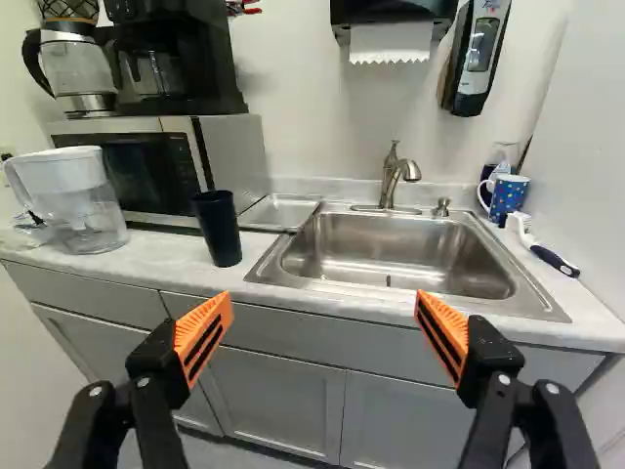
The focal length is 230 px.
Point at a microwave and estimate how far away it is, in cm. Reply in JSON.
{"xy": [145, 172], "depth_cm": 63.0}
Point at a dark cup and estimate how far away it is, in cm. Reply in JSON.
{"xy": [216, 228], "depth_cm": 50.8}
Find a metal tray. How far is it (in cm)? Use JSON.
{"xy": [278, 212], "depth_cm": 86.7}
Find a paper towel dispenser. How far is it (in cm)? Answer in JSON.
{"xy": [391, 19], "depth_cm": 54.1}
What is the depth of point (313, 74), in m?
0.80
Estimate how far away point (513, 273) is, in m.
0.52
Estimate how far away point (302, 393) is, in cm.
62.5
